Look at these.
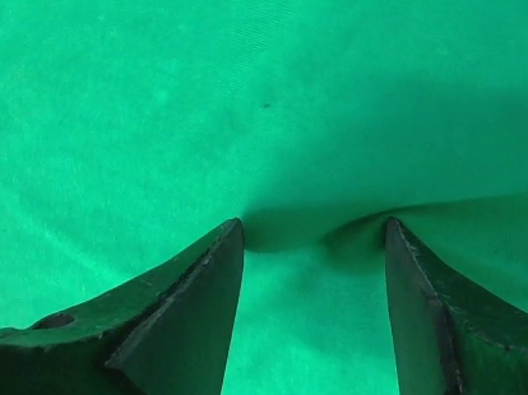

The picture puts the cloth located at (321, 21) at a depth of 12.4 centimeters.
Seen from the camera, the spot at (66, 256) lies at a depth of 19.6 centimeters.
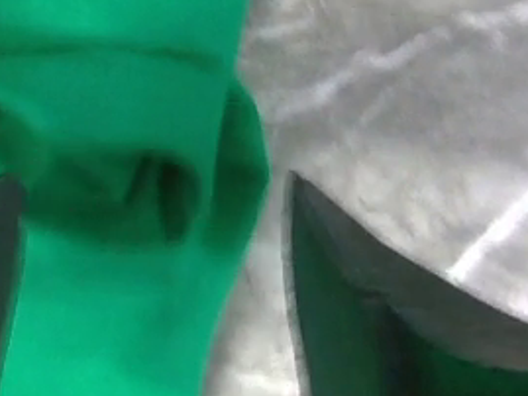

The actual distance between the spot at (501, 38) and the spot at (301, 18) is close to 4.6 centimeters.
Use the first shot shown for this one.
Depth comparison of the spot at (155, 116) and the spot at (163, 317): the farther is the spot at (155, 116).
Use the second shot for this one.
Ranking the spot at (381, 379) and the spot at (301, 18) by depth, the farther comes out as the spot at (301, 18).
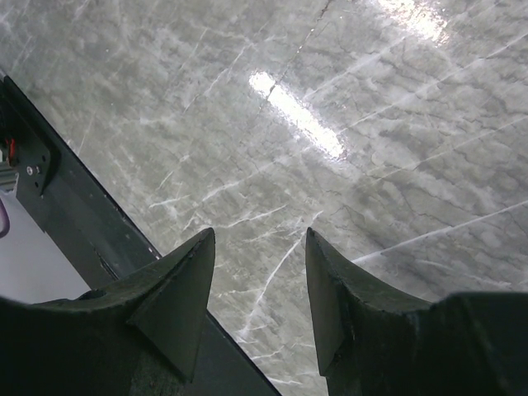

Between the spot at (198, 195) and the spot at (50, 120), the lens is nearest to the spot at (198, 195).
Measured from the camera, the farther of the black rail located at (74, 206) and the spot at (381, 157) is the black rail located at (74, 206).
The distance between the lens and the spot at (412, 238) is 18.9 centimeters.
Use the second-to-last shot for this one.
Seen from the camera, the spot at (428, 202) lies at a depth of 20.2 centimeters.
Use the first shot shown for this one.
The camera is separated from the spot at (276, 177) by 14.8 centimeters.
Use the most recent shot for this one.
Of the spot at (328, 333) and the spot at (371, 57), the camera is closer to the spot at (328, 333).
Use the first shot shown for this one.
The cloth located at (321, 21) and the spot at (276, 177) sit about 4.7 centimeters from each other.
